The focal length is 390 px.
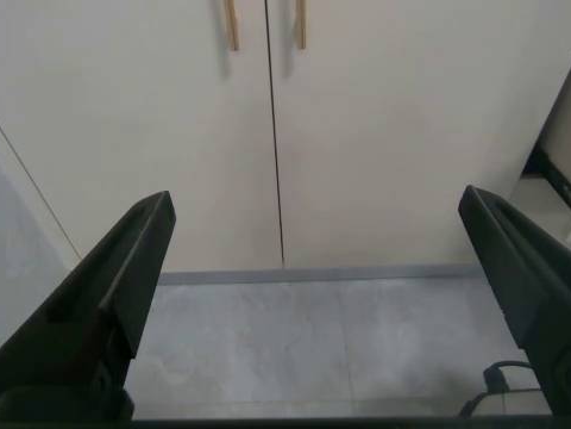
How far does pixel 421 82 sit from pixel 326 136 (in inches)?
5.86

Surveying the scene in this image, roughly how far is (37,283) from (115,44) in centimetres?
43.6

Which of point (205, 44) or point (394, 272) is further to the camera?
point (394, 272)

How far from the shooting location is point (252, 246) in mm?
736

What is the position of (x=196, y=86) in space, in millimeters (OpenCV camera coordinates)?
(-120, -171, 520)

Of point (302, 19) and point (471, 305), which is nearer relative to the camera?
point (302, 19)

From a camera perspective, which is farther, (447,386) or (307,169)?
(447,386)

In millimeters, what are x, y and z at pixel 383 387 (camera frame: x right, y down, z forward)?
(182, 323, 710)

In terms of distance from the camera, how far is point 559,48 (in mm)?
489

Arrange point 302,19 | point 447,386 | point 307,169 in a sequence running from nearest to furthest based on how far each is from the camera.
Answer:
point 302,19, point 307,169, point 447,386

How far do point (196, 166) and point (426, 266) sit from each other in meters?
0.496

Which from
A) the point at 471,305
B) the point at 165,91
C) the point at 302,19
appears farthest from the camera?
the point at 471,305

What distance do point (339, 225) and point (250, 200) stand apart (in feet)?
0.559

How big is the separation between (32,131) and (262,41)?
36.2 centimetres

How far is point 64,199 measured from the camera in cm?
64.8

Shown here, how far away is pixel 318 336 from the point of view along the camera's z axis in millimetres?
782

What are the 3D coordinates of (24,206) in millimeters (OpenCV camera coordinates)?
(-438, -13, 644)

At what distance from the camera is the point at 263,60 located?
19.57 inches

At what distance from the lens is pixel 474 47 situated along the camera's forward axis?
487 mm

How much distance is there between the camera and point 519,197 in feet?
2.070

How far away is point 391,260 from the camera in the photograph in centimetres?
77.1

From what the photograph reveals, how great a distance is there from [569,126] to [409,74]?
24.8cm

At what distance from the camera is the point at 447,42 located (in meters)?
0.483
